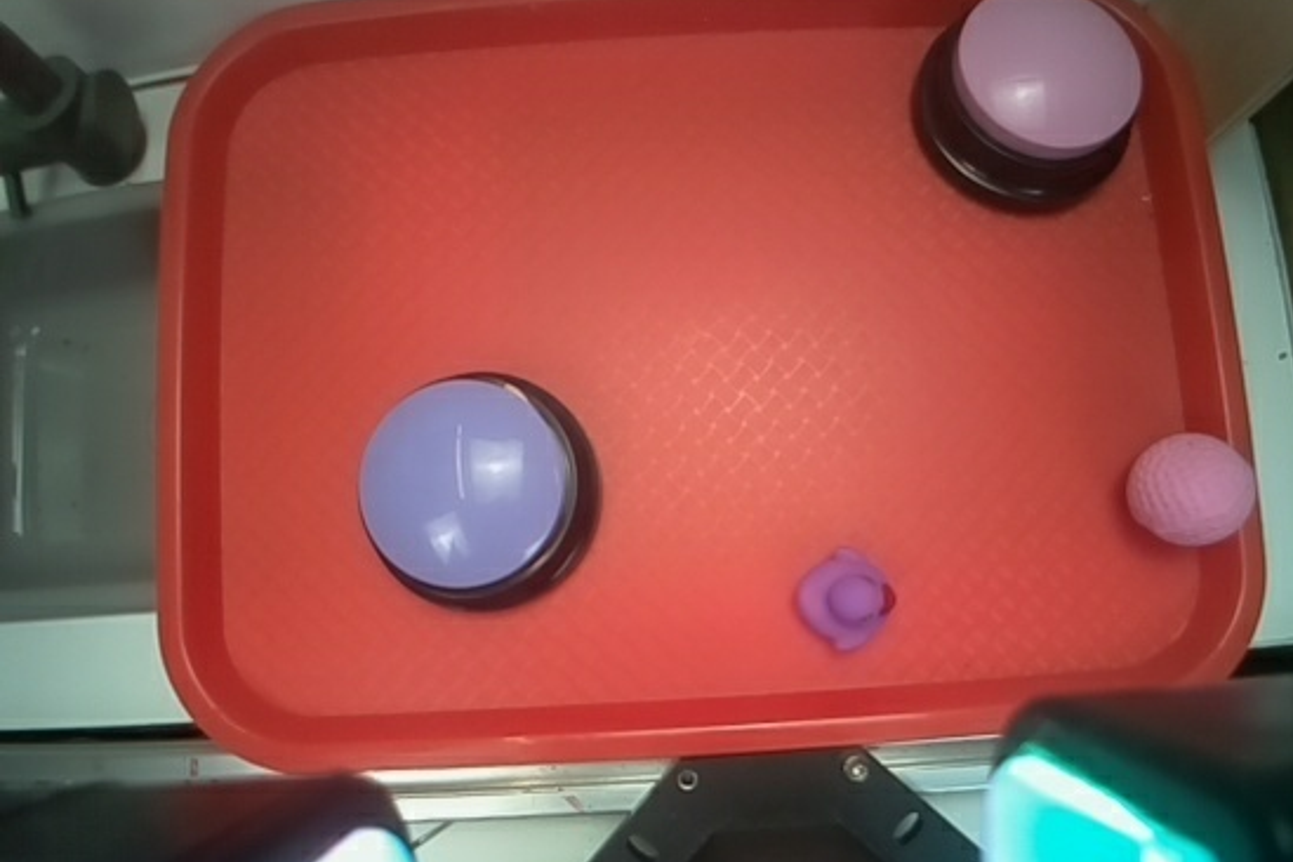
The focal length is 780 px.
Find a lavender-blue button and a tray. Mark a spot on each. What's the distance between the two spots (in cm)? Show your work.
Lavender-blue button: at (467, 481), depth: about 24.9 cm
Tray: at (705, 272), depth: about 29.6 cm
Offset across the image: about 11.3 cm
Depth offset = 29.6 - 24.9 = 4.7 cm
Distance = sqrt(offset across the image^2 + depth offset^2) = sqrt(11.3^2 + 4.7^2) = 12.2 cm
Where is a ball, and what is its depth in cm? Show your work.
Location: (1192, 486)
Edge pixels: (1126, 491), (1256, 491)
Size in the image = 1256 - 1126 = 130 px
Actual size: about 4.2 cm
Depth = focal length * actual size / size in the image = 780 * 4.2 / 130 = 25.2 cm
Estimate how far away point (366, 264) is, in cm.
29.3
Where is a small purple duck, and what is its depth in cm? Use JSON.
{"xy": [844, 597], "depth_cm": 26.4}
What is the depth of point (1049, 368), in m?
0.296
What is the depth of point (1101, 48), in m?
0.267
